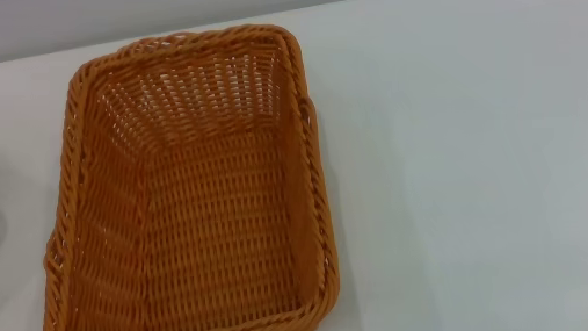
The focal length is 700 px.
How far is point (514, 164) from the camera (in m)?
0.60
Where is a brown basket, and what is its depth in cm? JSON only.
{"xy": [190, 257], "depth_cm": 60.0}
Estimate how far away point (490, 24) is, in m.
0.70
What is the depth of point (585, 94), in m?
0.64
